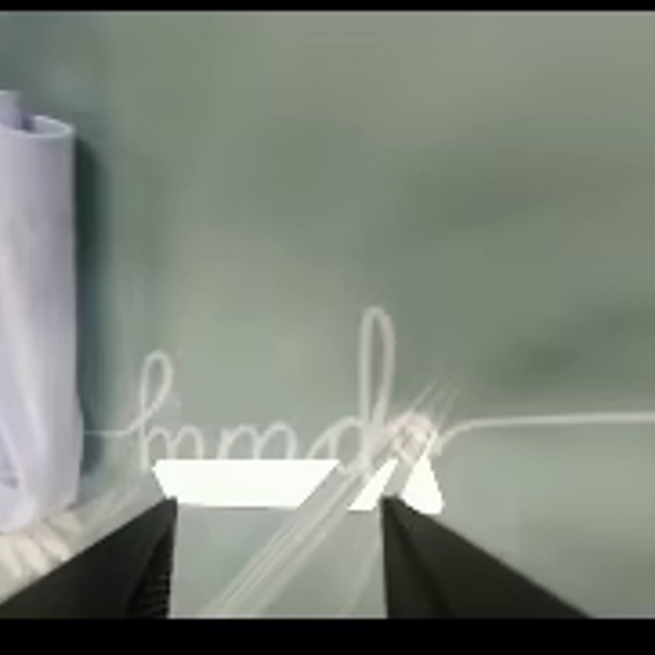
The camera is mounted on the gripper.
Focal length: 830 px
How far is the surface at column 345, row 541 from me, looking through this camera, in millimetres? Around 217 millimetres.
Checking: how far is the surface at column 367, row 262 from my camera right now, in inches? Estimated at 7.0 inches.
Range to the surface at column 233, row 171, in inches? I'd estimate 7.3 inches.
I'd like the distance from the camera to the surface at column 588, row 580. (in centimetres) The depth is 18.5 centimetres.
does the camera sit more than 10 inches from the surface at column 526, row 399 no
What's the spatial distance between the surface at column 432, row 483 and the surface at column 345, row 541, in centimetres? Somewhere around 3.6 centimetres.
